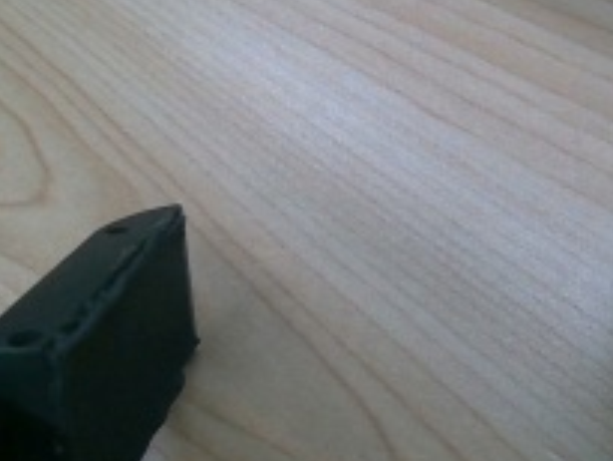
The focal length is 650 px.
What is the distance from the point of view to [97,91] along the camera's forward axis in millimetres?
129

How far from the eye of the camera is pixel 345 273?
108 millimetres

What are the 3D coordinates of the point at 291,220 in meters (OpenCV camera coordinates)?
(-0.002, -0.002, 0.113)

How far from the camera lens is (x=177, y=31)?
0.13 m

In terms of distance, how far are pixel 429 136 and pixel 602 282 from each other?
0.131ft

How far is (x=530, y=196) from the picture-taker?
0.11m

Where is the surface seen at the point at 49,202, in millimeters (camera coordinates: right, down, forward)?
(-44, -5, 120)

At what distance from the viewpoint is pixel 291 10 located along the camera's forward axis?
0.13 metres

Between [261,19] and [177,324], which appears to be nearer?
[177,324]

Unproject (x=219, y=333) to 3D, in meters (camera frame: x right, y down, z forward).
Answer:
(-0.013, 0.016, 0.106)

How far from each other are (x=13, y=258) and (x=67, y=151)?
22mm

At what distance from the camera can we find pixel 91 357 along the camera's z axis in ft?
0.22

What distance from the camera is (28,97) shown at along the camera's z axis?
0.427ft

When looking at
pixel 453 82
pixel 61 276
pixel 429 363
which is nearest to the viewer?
pixel 61 276

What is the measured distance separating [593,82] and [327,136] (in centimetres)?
5.3

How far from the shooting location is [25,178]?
0.12m

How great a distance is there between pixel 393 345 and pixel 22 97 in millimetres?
86

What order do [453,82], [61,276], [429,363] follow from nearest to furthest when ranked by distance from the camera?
1. [61,276]
2. [429,363]
3. [453,82]

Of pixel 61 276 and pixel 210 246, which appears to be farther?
pixel 210 246

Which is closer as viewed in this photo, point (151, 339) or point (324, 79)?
point (151, 339)

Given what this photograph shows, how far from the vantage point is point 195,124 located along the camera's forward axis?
0.406ft

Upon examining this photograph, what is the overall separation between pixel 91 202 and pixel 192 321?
0.03 meters

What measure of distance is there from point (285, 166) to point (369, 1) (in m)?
0.04
